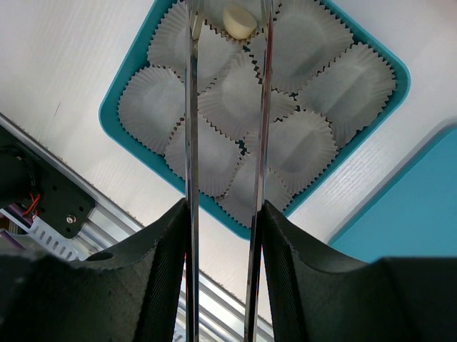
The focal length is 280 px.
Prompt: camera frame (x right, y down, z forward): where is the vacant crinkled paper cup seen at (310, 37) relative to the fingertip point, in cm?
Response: (7.0, -12.9, 8.2)

